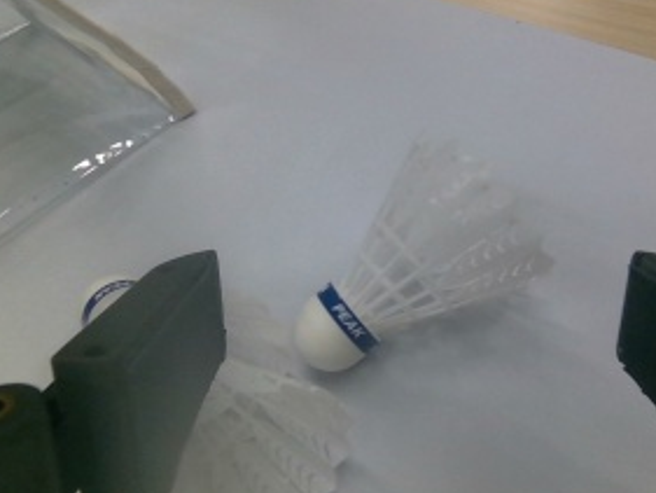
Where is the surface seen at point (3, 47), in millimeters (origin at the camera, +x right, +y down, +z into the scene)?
(-223, -137, 370)

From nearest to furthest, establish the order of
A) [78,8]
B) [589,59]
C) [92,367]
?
[92,367] < [589,59] < [78,8]

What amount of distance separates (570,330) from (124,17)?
35.8 cm

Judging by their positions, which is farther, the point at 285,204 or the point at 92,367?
the point at 285,204

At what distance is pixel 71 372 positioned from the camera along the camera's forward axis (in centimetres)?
6.7

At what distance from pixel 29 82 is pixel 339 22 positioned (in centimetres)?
19.8

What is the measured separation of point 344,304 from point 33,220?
0.17m

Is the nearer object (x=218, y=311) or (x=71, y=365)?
(x=71, y=365)

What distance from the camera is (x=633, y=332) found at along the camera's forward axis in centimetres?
8.9

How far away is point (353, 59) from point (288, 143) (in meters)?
0.07

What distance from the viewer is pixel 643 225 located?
178mm

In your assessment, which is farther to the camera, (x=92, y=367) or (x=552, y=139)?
(x=552, y=139)

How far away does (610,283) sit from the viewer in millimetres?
167

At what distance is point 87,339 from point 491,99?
217mm

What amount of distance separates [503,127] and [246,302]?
13.7 cm

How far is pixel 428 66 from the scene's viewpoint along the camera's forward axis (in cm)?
26.4

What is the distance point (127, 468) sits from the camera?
2.76 inches

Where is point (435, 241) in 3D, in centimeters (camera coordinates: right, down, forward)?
(3.1, -0.1, 14.5)

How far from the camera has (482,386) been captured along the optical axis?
0.16 metres

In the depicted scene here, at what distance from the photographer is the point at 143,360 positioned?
2.79 inches

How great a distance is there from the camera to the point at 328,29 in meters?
0.31

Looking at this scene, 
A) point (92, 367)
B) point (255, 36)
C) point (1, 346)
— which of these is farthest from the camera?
point (255, 36)

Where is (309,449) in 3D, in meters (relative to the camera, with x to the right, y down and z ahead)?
(-0.005, 0.063, 0.157)
